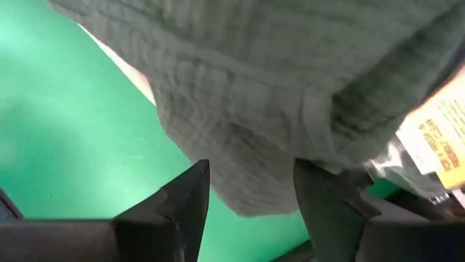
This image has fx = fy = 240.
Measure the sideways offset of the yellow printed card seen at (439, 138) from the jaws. right by 12.4 cm
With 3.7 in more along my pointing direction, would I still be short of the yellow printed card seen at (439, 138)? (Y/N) N
